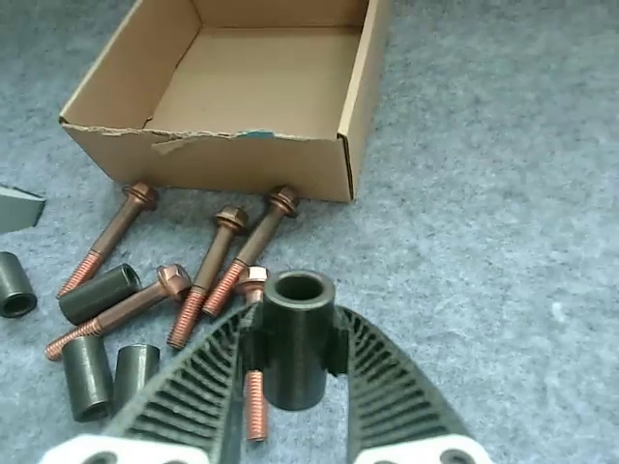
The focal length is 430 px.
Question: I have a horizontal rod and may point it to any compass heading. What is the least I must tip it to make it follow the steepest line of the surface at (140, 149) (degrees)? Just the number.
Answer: 86

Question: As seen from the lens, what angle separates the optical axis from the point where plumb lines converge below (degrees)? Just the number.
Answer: 33

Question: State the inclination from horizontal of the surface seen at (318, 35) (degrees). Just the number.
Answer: 1

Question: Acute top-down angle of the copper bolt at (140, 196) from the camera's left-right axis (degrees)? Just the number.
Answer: 56

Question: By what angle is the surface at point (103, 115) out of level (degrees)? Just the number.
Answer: 90

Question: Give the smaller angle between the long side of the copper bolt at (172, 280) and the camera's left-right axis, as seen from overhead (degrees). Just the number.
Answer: 30

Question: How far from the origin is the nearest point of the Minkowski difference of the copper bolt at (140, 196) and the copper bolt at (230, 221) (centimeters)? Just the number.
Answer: 4.3

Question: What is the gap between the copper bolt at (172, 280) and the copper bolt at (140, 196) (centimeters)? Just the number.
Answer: 2.5

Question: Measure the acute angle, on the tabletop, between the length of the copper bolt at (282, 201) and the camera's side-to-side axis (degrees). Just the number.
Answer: 52

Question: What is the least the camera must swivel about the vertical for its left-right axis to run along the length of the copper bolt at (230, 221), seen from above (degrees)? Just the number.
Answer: 70

